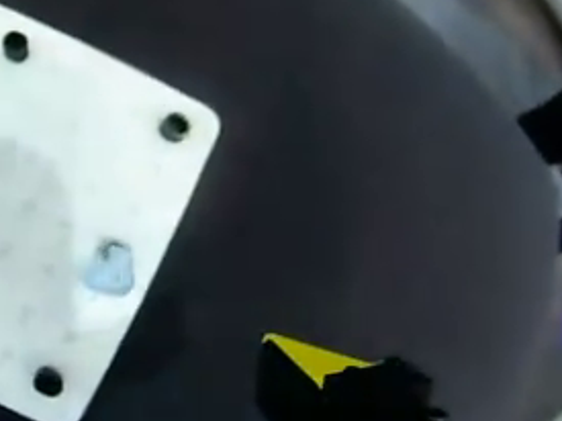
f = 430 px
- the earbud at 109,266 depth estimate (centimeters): 13.8
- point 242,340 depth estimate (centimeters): 19.6
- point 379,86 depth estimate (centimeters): 26.0
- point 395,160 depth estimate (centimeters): 25.7
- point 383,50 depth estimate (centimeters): 26.9
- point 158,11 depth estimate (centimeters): 19.7
